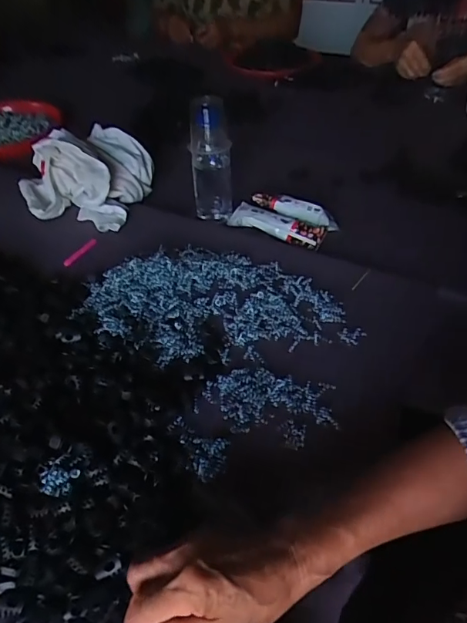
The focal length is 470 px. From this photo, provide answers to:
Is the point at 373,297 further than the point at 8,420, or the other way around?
the point at 373,297

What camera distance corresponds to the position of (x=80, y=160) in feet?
2.38

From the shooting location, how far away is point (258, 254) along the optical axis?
712 mm

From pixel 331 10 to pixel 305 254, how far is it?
214.3 cm

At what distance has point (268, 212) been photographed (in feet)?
2.42

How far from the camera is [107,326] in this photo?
538 mm

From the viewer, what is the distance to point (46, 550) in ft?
1.19

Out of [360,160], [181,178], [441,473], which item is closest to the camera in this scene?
[441,473]

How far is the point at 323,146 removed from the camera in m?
1.15

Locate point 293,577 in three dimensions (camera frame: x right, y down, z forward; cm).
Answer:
(4.1, 17.9, 31.7)

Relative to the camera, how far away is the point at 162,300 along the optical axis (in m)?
0.60

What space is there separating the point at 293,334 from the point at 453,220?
1.430ft

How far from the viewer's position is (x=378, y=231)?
2.760ft

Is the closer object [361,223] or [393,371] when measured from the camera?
[393,371]

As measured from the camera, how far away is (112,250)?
2.383ft

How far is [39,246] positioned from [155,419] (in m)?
0.43

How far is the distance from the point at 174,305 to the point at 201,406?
154 millimetres

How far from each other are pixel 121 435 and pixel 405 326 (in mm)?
401

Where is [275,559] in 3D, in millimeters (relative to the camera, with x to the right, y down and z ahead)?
(29, 169, 322)

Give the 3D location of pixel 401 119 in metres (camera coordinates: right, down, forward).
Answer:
(0.387, -0.443, 1.094)

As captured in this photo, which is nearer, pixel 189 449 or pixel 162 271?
pixel 189 449

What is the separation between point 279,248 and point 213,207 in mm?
158

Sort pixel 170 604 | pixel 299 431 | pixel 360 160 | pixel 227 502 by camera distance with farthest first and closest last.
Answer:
pixel 360 160 > pixel 299 431 > pixel 227 502 > pixel 170 604
